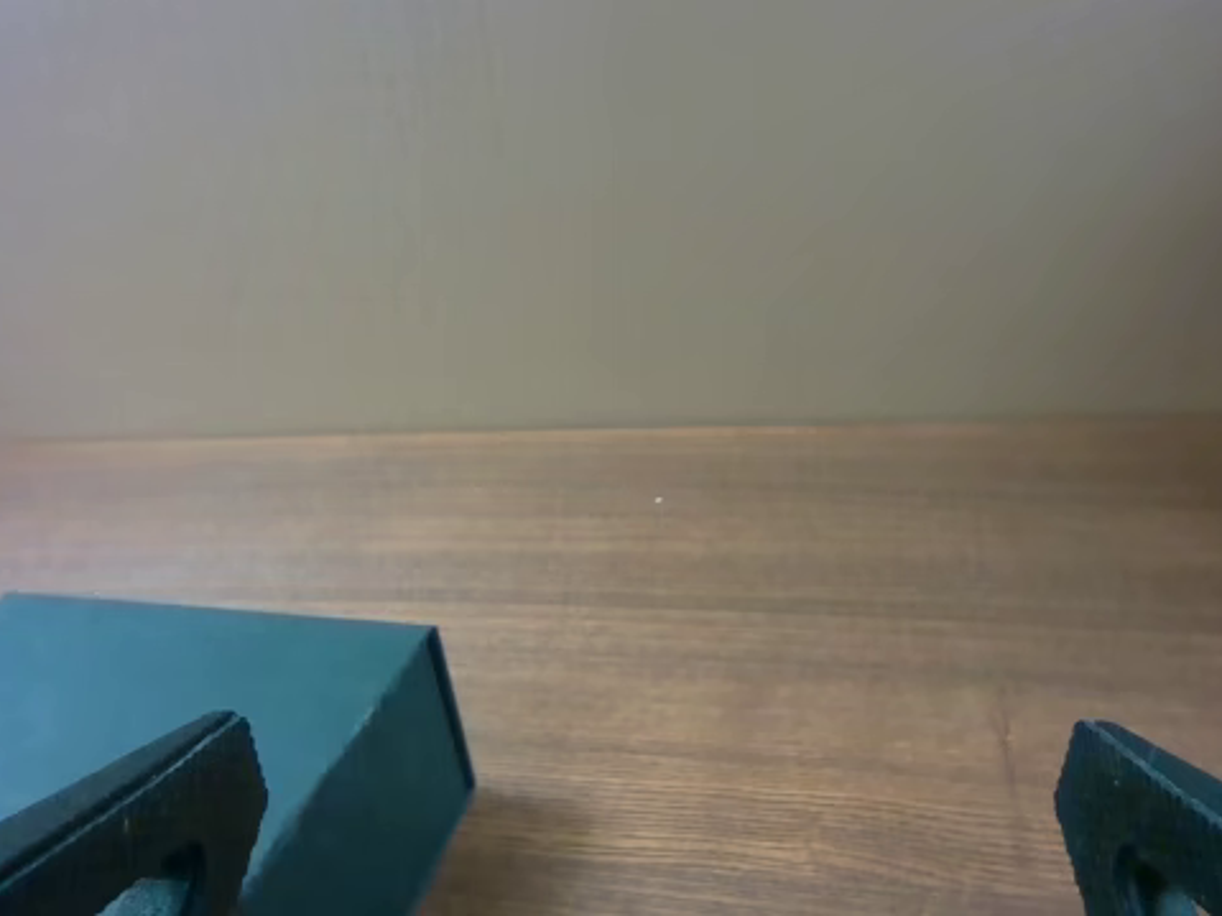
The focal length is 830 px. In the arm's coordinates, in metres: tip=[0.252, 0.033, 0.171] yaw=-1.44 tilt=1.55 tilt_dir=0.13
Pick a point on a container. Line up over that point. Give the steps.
Container: pixel (136, 700)
Going straight down, the gripper lands: below the picture
Gap right in the picture ~ -0.186 m
Gap up in the picture ~ 0.138 m
Picture right, in the arm's axes = (cos(yaw), sin(yaw)) = (cos(-1.44), sin(-1.44)) = (0.130, -0.991)
Picture up, in the arm's axes = (-sin(yaw), cos(yaw)) = (0.991, 0.130)
Move = gap right * picture right + gap up * picture up = -0.186 * (0.130, -0.991) + 0.138 * (0.991, 0.130) = (0.113, 0.202) m
Goal = tip + move = (0.252, 0.033) + (0.113, 0.202) = (0.365, 0.235) m
Length of the move = sqrt(0.113**2 + 0.202**2) = 0.231 m
Lined up before the move (within 0.02 m)? 0.231 >= 0.02, so no
